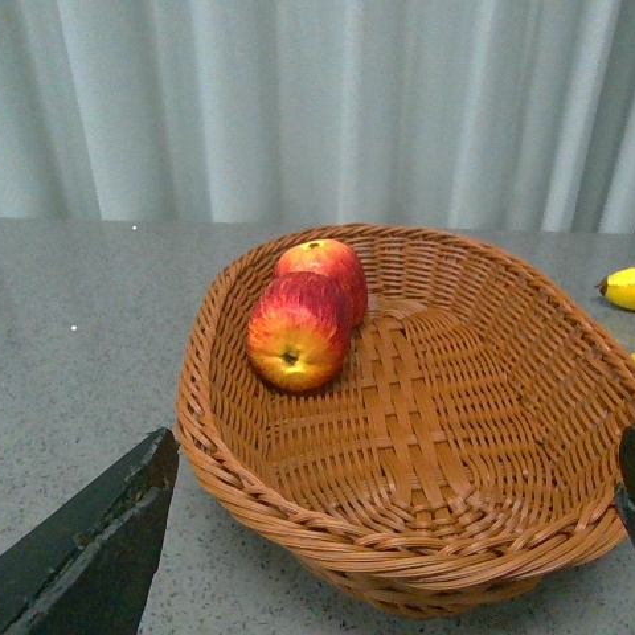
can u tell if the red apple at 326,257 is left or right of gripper left
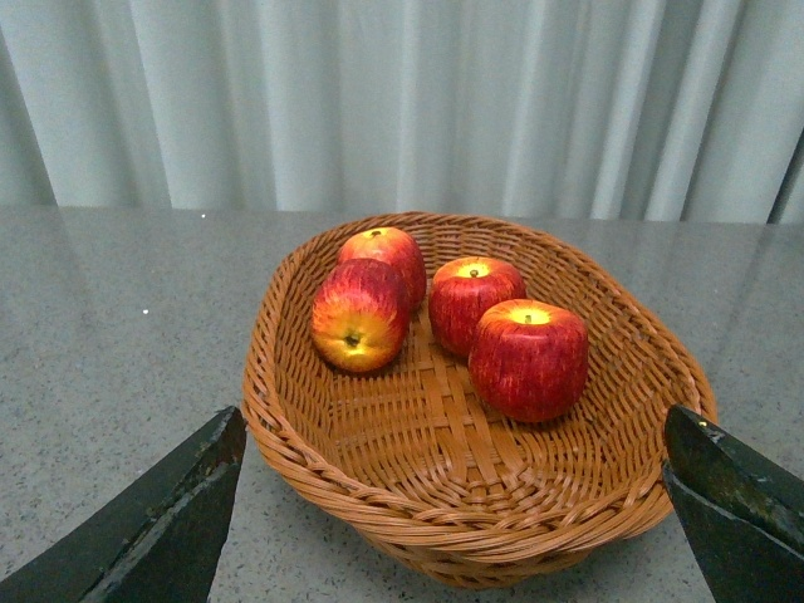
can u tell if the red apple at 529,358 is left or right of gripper right
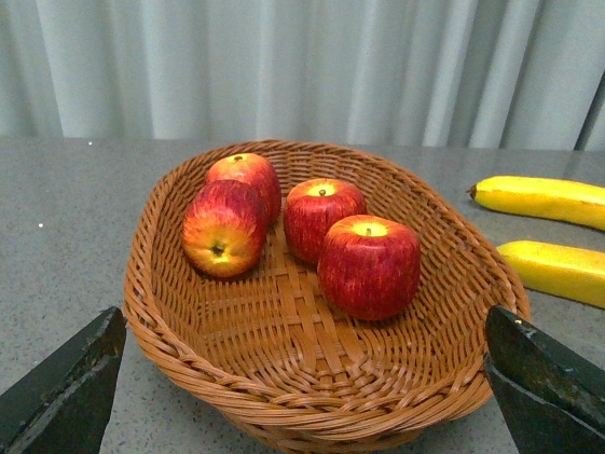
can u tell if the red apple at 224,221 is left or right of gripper left
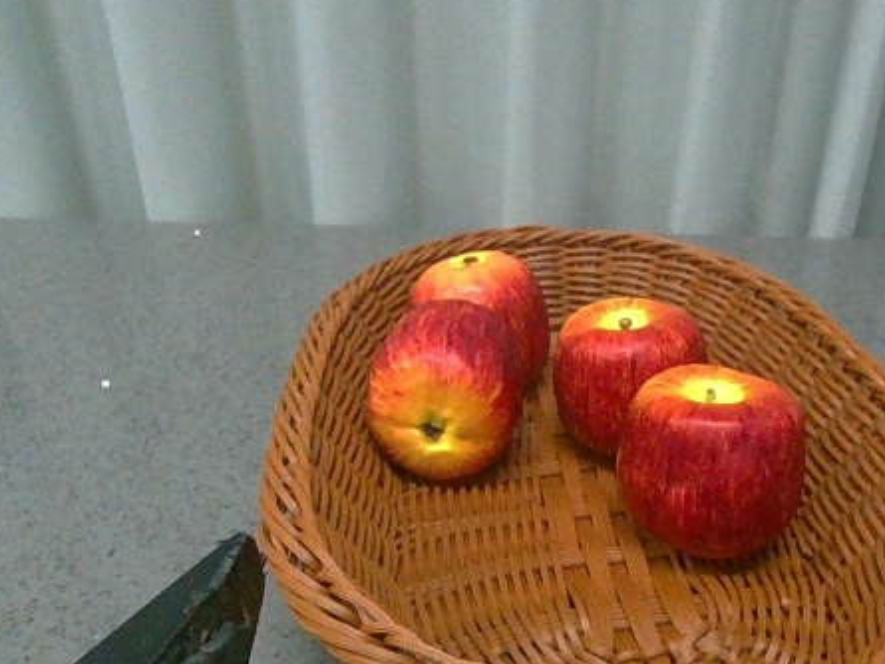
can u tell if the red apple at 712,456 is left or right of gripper right
